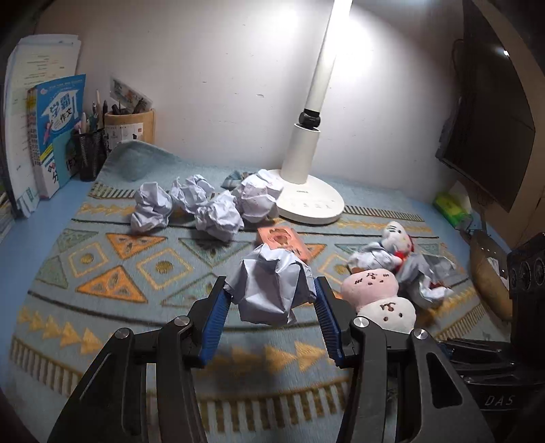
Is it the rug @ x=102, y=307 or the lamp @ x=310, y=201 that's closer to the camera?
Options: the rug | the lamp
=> the rug
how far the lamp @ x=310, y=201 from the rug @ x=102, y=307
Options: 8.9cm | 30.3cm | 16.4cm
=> 30.3cm
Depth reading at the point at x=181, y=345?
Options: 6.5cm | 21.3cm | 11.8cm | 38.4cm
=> 6.5cm
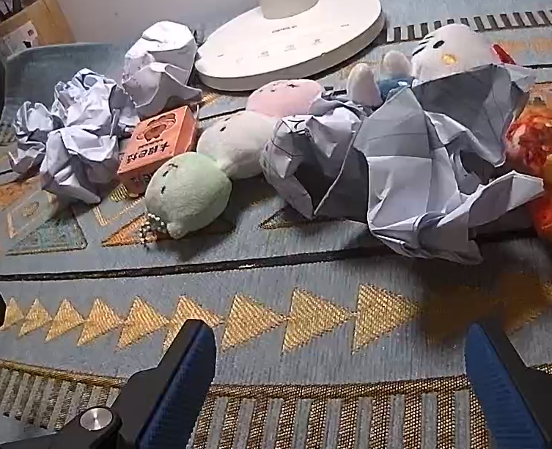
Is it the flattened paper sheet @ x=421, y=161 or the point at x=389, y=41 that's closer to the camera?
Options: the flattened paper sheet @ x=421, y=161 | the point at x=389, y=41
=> the flattened paper sheet @ x=421, y=161
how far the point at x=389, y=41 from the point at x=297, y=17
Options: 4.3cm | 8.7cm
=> 8.7cm
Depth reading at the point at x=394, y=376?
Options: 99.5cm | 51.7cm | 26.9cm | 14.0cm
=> 14.0cm
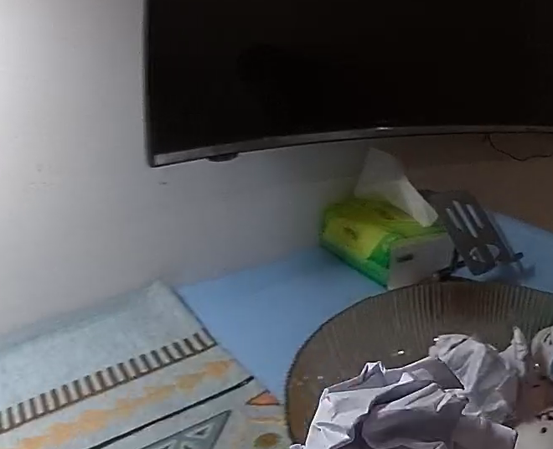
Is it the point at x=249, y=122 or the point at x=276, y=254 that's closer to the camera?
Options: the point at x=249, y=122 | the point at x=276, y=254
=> the point at x=249, y=122
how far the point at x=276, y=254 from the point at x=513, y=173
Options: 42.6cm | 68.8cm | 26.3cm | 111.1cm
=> 42.6cm
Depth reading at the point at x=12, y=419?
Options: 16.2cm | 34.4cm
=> 34.4cm
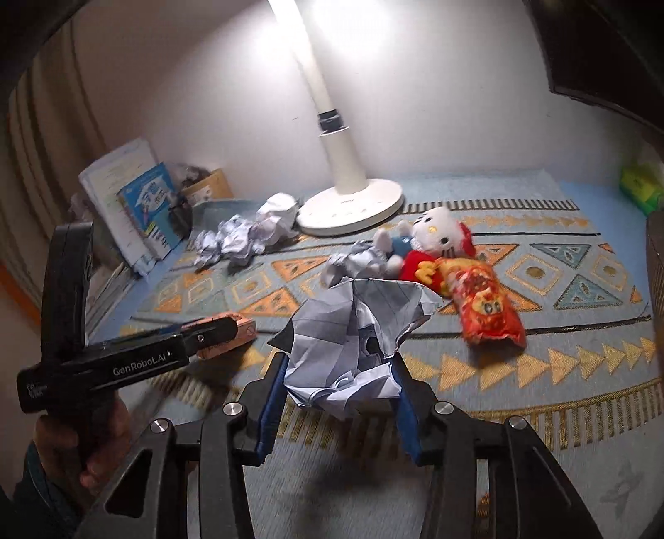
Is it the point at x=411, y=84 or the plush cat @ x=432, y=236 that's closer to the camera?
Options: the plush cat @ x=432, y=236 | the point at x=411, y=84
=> the plush cat @ x=432, y=236
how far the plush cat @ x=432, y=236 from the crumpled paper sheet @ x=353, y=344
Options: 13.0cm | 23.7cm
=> 13.0cm
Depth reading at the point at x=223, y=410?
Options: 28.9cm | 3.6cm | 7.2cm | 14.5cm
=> 7.2cm
